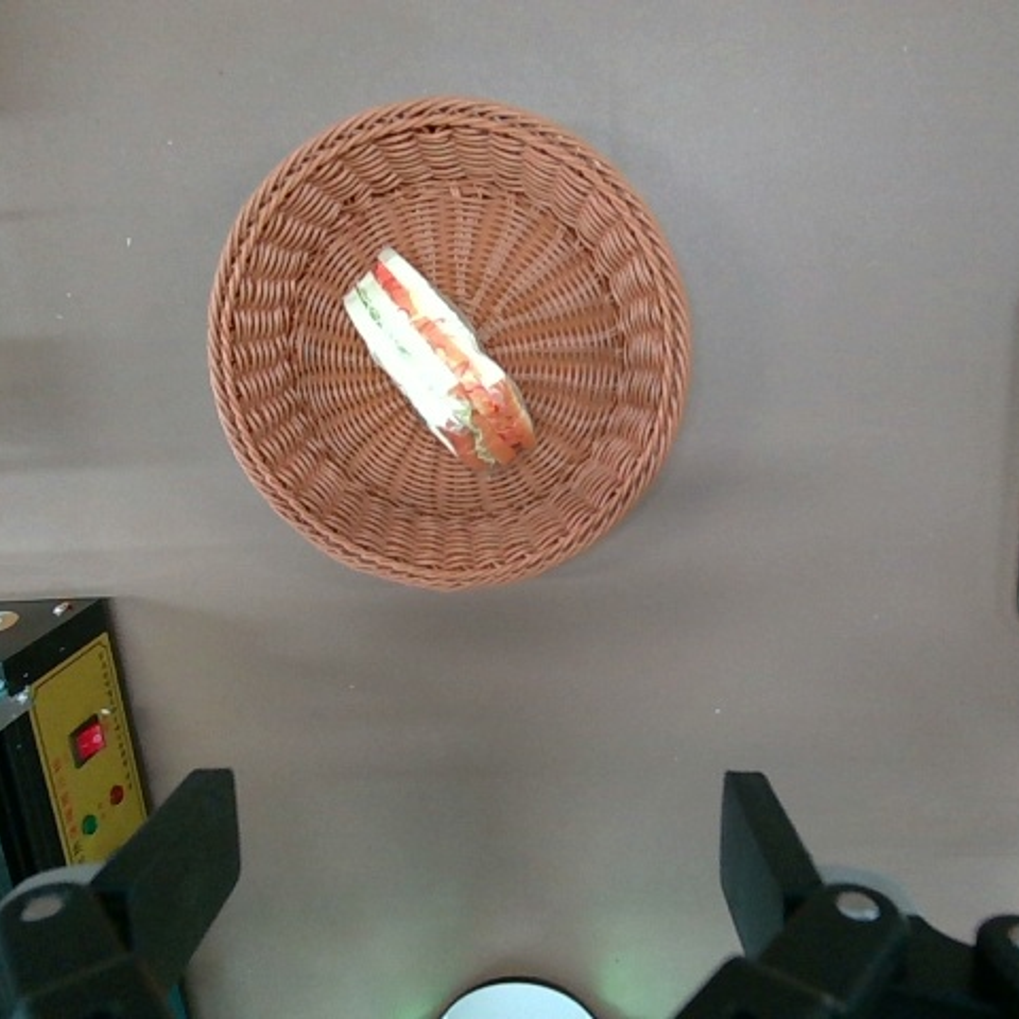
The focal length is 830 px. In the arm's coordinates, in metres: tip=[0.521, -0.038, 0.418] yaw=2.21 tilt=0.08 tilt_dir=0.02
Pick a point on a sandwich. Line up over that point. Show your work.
Sandwich: at (442, 357)
Going straight down, the gripper lands at: (552, 461)
Gap right in the picture ≈ -0.056 m
Gap up in the picture ≈ 0.073 m
Picture right, in the arm's axes = (cos(yaw), sin(yaw)) = (cos(2.21), sin(2.21)) = (-0.597, 0.803)
Picture up, in the arm's axes = (-sin(yaw), cos(yaw)) = (-0.803, -0.597)
Move = gap right × picture right + gap up × picture up = -0.056 × (-0.597, 0.803) + 0.073 × (-0.803, -0.597) = (-0.025, -0.089) m
Target = tip + move = (0.521, -0.038) + (-0.025, -0.089) = (0.496, -0.127) m
Distance to move = √((-0.025)² + (-0.089)²) = 0.092 m
Lined up already (within 0.02 m)? 0.092 ≥ 0.02, so no
